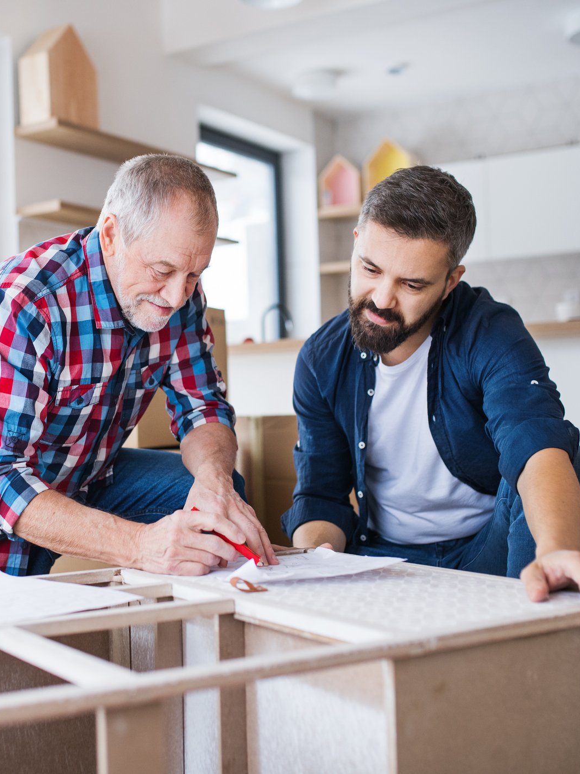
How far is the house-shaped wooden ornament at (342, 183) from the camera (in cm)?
556.6
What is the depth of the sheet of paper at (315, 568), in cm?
105.9
